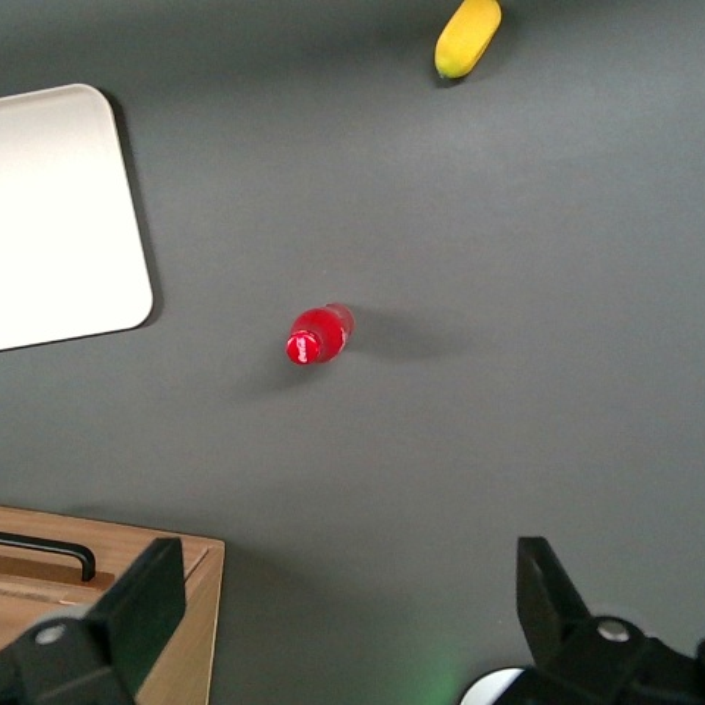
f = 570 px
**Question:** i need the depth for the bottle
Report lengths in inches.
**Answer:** 20.0

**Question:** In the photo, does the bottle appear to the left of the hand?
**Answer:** yes

